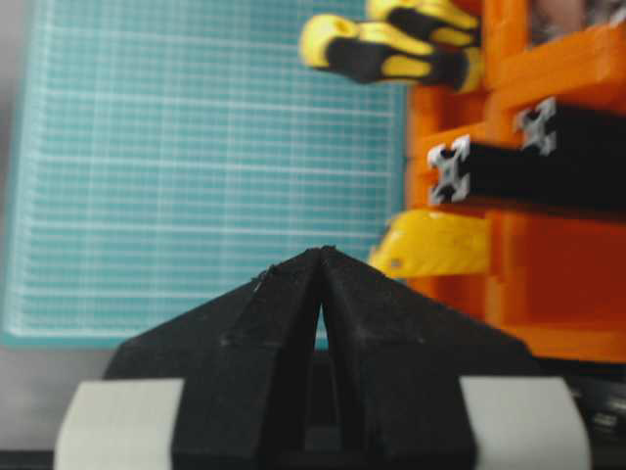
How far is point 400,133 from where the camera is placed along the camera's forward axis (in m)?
0.50

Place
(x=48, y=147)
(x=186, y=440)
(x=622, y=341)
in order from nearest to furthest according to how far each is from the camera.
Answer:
(x=186, y=440) → (x=622, y=341) → (x=48, y=147)

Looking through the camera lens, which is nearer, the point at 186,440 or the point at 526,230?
the point at 186,440

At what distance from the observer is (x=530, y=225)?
0.25 meters

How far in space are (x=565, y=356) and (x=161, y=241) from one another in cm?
31.9

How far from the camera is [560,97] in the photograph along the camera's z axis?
0.753 feet

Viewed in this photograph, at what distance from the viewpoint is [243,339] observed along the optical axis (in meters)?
0.09

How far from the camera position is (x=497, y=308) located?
0.804 feet

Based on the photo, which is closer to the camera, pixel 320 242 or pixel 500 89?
pixel 500 89

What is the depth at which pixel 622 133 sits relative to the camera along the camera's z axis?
0.23m

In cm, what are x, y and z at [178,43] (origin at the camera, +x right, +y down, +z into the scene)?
(-10.0, -15.3, 48.6)

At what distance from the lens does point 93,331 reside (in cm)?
45.6

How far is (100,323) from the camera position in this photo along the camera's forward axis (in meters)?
0.46

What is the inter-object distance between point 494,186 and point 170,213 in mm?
313

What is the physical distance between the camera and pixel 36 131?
0.46m

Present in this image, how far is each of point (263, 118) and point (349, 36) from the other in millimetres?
184

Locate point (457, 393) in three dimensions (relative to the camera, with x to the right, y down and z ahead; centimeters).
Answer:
(1.8, 1.8, 7.9)

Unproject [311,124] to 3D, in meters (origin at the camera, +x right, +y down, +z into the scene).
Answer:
(0.002, -0.092, 0.491)

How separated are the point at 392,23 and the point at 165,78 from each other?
22.0 centimetres

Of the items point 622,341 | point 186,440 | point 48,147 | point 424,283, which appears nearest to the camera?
point 186,440

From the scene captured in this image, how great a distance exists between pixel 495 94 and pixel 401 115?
9.90 inches

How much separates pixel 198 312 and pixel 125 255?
0.38m

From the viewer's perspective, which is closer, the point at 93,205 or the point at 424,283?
the point at 424,283
